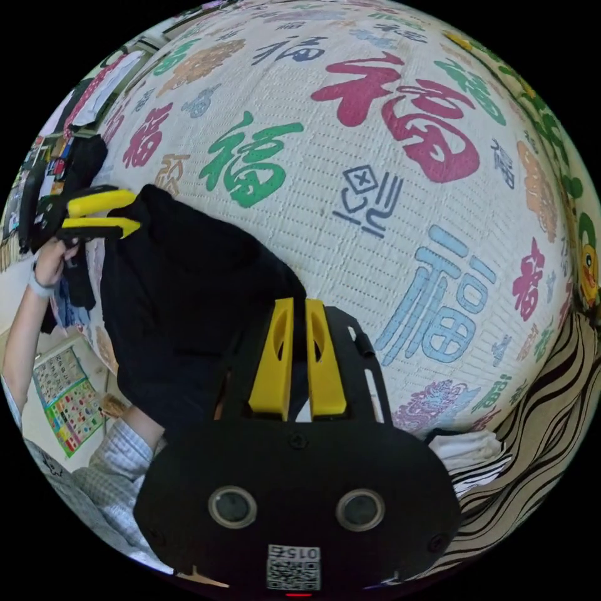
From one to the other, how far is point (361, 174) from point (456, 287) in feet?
0.56

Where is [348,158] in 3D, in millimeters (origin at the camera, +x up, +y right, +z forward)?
(151, 51, 140)

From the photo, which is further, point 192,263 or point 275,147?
point 192,263

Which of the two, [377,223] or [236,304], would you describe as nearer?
[377,223]

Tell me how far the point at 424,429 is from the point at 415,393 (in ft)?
0.44

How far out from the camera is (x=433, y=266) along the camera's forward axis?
16.0 cm

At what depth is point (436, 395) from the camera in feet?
0.69

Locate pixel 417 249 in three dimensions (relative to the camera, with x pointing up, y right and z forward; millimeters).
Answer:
(59, 127, 158)

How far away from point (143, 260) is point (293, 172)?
245 millimetres

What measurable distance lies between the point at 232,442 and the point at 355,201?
200 mm

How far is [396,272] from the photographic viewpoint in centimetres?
17.0

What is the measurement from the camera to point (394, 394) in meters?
0.22

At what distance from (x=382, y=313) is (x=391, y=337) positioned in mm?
34

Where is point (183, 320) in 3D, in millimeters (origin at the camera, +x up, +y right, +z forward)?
(-22, -167, 224)

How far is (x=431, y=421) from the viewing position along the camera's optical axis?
0.765 ft

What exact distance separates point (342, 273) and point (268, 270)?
79mm

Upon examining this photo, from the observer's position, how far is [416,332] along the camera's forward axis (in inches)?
7.33

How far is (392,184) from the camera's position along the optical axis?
0.465 ft

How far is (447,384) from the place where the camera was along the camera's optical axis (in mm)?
203

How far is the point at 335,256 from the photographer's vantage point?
175mm
